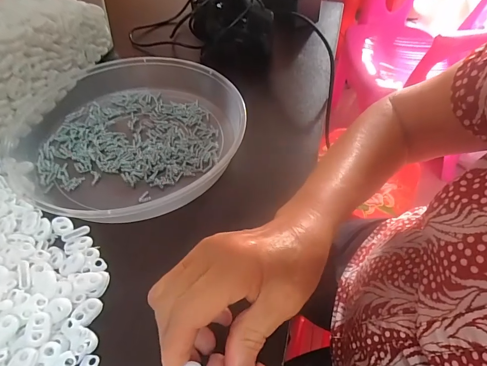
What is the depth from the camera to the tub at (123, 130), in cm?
35.9
